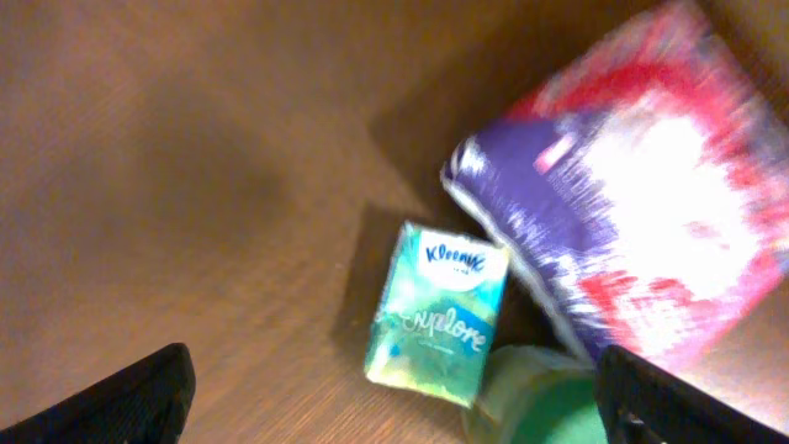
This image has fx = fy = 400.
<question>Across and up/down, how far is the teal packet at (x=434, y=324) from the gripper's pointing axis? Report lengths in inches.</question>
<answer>It's 0.8 in to the right and 1.9 in down in the gripper's frame.</answer>
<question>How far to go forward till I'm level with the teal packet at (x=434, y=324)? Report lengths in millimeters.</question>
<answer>The teal packet at (x=434, y=324) is 74 mm ahead.</answer>
